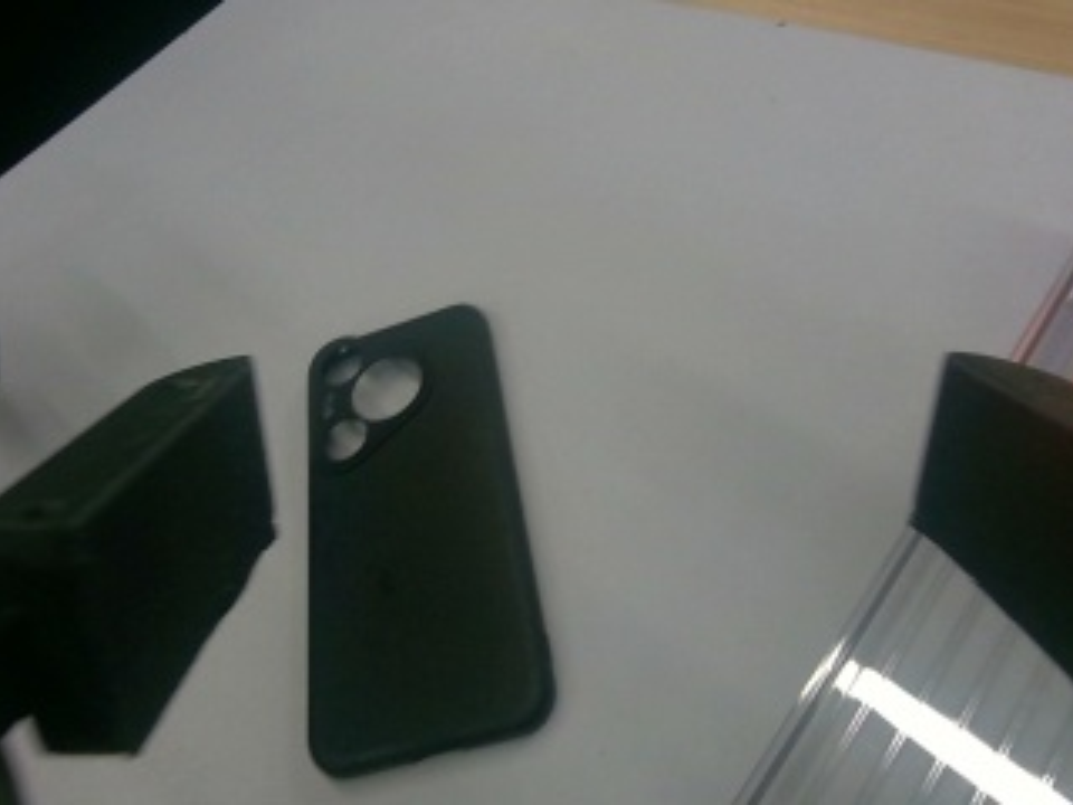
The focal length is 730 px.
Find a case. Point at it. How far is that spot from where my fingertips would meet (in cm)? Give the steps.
Where the fingertips would meet: at (599, 444), depth ≈ 11.2 cm
Case: at (420, 534), depth ≈ 24.3 cm
Forward = object depth - fingertip depth = 24.3 - 11.2 = 13.1 cm
Right of the fingertips ≈ -4.9 cm
Down from the fingertips ≈ 3.8 cm
Total distance = √(forward² + right² + down²) = √(13.1² + (-4.9)² + 3.8²) = 14.5 cm
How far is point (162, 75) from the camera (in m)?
0.50
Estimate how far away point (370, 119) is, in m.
0.40
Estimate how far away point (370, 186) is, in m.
0.37
